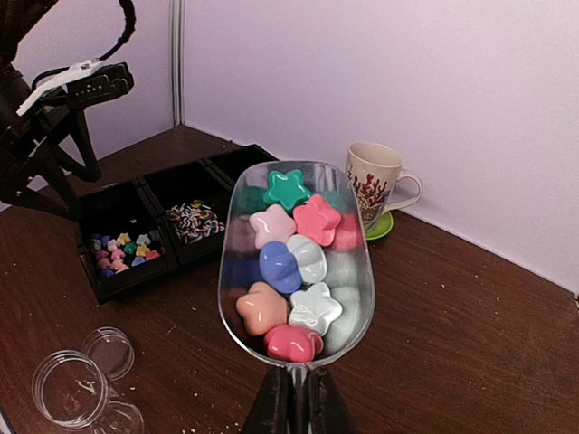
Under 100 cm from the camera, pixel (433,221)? yes
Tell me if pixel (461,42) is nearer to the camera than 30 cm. no
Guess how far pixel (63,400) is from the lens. 22.9 cm
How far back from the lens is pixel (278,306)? 12.1 cm
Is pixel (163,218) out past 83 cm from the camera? no
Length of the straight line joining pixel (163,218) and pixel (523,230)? 64.6 cm
